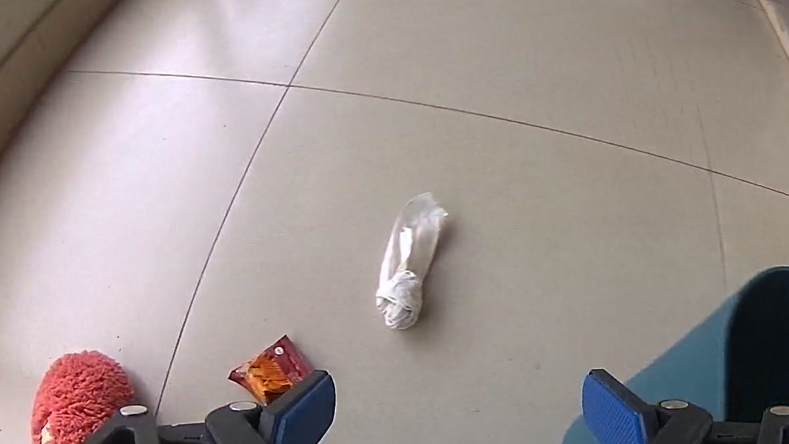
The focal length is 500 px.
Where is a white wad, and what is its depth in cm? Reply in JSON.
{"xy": [408, 274], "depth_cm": 48.2}
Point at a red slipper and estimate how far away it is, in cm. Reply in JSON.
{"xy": [73, 404], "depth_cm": 33.7}
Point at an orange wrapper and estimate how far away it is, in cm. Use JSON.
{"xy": [271, 366], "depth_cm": 44.0}
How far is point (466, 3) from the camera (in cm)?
75.2
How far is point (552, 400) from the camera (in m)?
0.47
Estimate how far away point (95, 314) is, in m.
0.45
